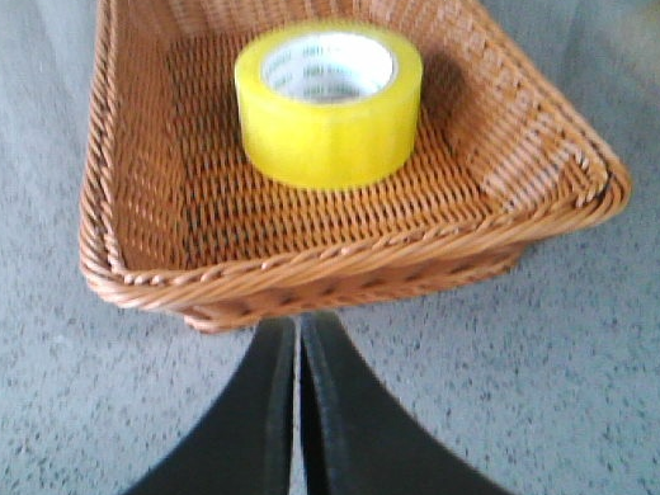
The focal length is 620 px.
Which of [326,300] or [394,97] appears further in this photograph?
[394,97]

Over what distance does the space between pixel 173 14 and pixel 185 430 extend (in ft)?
1.099

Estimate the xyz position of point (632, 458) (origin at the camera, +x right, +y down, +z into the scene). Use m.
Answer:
(0.121, 0.084, 0.262)

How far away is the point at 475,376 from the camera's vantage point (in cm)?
28.8

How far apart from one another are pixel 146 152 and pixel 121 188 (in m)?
0.053

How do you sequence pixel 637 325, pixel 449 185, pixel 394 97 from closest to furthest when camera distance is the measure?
pixel 637 325 < pixel 394 97 < pixel 449 185

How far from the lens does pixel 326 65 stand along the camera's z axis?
1.306ft

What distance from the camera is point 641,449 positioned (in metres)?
0.265

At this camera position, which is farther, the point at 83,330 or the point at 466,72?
the point at 466,72

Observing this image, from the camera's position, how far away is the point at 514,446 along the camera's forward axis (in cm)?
26.6

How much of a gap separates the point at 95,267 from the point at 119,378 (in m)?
0.068

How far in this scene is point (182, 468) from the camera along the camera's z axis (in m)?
0.070

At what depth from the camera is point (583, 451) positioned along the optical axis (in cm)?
26.5

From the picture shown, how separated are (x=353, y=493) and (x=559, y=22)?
21.10 inches

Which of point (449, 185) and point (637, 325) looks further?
point (449, 185)

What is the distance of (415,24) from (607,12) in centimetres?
19.5

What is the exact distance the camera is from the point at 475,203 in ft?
1.141

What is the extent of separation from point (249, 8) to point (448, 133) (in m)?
0.207

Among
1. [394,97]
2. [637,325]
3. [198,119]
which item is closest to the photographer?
[637,325]

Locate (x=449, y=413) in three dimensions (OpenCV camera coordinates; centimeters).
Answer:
(5.1, 7.1, 27.7)

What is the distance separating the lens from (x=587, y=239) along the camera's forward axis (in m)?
0.345

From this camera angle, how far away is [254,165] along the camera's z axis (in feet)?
1.213

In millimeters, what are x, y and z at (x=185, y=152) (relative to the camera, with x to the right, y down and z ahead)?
(-90, -59, 384)
